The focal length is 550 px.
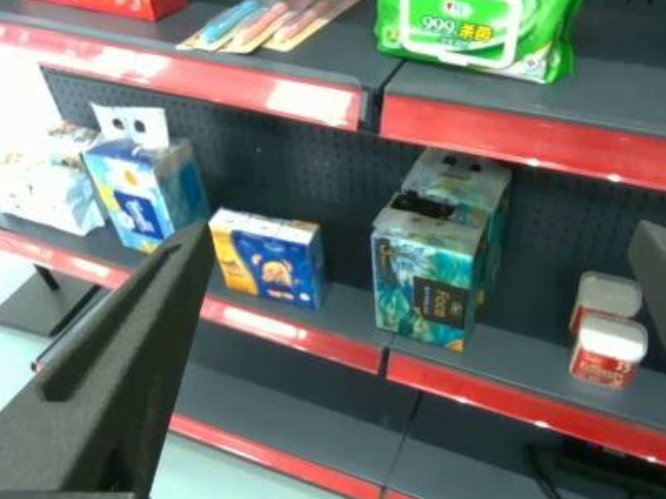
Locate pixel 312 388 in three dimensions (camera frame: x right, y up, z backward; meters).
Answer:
(-0.039, -0.288, -1.136)

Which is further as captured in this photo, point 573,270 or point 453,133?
point 573,270

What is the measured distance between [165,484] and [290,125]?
758 millimetres

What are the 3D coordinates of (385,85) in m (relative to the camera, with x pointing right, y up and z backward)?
(0.052, 0.156, -0.524)

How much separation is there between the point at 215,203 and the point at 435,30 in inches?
24.51

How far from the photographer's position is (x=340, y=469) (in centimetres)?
99.9

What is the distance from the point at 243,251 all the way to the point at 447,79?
1.303 ft

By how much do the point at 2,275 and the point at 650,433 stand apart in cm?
165.9

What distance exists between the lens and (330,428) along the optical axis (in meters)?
1.064

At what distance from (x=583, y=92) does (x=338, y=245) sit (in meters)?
0.513

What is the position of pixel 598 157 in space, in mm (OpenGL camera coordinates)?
(225, 78, -446)

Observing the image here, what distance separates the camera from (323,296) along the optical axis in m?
0.846

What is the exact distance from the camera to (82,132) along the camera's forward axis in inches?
42.05

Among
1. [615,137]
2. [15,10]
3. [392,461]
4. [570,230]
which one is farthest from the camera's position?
[392,461]

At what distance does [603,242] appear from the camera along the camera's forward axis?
819mm

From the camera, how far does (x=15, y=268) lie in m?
1.654

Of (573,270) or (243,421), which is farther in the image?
(243,421)

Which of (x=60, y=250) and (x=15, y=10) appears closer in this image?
(x=15, y=10)

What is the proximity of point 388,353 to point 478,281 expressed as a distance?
165mm

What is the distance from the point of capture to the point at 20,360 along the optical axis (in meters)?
1.402

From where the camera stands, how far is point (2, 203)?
1.032m

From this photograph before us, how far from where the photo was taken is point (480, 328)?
2.581ft

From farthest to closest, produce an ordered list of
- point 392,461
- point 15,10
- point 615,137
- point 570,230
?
1. point 392,461
2. point 570,230
3. point 15,10
4. point 615,137
